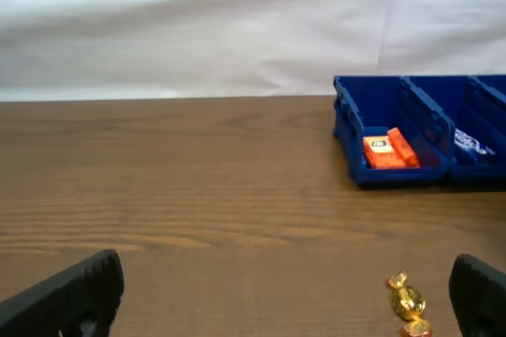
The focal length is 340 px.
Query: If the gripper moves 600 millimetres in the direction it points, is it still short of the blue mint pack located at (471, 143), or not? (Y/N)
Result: N
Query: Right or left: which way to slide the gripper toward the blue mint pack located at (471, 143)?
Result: right
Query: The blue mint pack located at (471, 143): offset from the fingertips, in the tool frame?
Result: right 216 millimetres; down 106 millimetres; forward 319 millimetres
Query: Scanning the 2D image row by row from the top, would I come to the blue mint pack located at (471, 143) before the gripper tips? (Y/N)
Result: Y
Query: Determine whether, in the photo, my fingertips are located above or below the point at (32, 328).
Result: above
